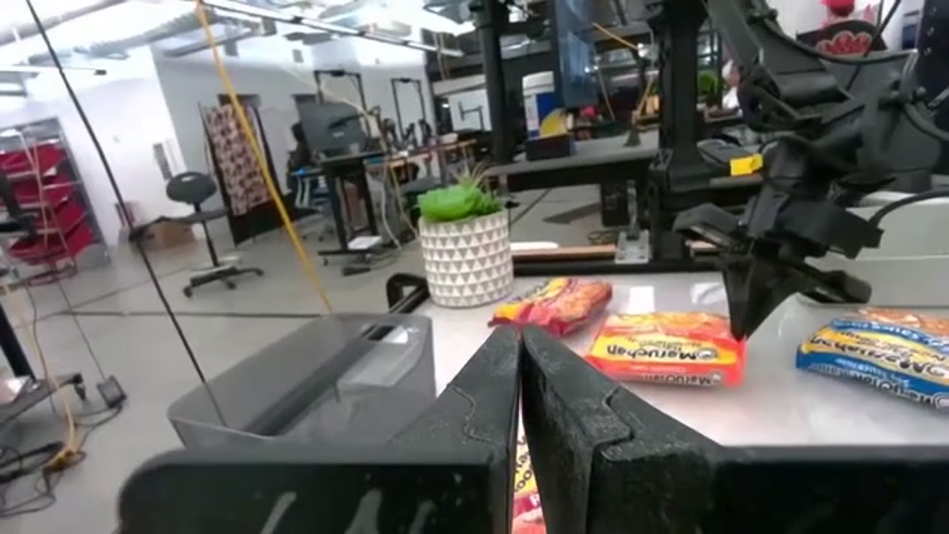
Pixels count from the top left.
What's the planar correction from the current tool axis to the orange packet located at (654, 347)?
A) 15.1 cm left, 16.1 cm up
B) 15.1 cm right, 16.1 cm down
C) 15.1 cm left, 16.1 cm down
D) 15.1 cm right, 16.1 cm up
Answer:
B)
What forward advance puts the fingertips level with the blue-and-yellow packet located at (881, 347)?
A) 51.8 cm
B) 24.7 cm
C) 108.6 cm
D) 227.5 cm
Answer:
B)
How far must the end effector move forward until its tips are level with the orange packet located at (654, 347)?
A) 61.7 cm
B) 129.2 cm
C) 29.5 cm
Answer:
C)
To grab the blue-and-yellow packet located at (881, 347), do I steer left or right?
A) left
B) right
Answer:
B)
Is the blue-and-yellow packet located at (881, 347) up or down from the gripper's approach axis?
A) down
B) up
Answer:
A)
